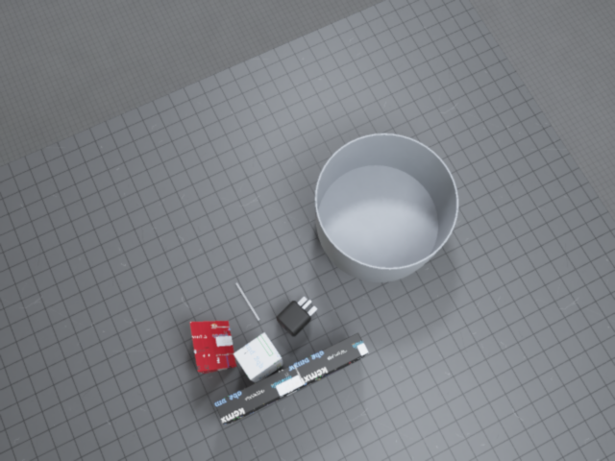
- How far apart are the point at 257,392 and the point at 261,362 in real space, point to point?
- 4.6 cm.
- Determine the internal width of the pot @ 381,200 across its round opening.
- 20.8 cm.
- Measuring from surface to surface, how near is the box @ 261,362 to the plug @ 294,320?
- 3.2 cm.
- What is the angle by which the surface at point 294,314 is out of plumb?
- 90 deg.
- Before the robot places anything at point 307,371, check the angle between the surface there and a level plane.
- 0 deg.
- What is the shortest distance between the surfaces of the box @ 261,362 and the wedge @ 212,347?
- 1.0 cm.
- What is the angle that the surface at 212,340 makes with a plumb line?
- 40 deg.
